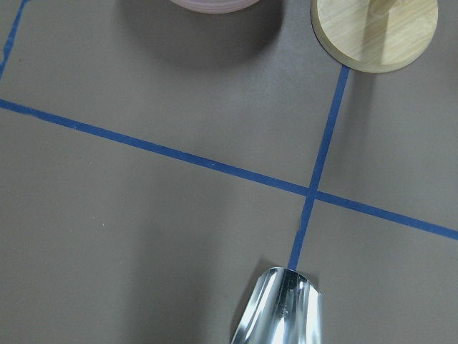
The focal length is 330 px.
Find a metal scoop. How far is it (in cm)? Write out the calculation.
Pixel: (282, 314)
Edges: (247, 305), (320, 305)
Apparent size = 320 - 247 = 73 px
Physical size ≈ 7.9 cm
Distance from the camera = focal length × physical size / apparent size = 330 × 7.9 / 73 = 35.7 cm
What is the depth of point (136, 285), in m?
0.371
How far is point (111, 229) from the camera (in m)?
0.378
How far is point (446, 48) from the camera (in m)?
0.398
